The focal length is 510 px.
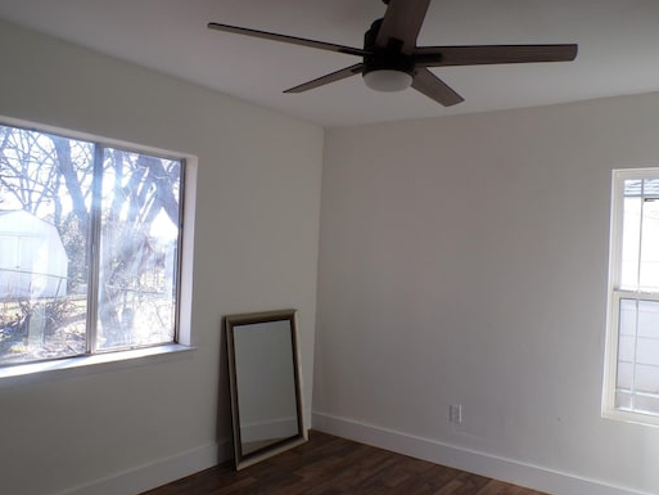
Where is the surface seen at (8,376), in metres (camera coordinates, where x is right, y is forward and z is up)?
(-1.54, 2.55, -0.62)

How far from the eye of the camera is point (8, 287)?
2.67 metres

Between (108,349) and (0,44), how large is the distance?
1.69 metres

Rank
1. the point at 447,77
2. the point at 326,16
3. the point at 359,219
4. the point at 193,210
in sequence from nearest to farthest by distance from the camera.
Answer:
the point at 326,16 < the point at 447,77 < the point at 193,210 < the point at 359,219

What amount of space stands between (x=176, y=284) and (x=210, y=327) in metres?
0.36

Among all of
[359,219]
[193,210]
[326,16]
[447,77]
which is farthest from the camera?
[359,219]

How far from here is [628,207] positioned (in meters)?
3.15

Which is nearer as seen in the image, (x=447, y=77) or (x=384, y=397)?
(x=447, y=77)

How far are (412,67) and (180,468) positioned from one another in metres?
2.84

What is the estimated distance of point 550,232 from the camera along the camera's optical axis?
131 inches

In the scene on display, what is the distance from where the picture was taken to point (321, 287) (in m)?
4.42

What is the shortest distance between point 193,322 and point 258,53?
1.74m

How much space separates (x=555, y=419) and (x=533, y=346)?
18.9 inches

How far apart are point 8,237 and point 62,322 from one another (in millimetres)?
538

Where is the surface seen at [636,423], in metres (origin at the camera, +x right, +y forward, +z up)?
(1.85, 3.01, -1.06)

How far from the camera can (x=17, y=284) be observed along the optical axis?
2701 mm

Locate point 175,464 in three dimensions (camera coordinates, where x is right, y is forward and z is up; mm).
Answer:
(-979, 3318, -1384)

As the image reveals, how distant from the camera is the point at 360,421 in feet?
13.6

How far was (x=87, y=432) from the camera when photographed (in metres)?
2.88

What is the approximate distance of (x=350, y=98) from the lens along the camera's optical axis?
3.45 m

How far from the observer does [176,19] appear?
238 centimetres

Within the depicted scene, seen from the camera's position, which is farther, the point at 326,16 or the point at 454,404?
the point at 454,404
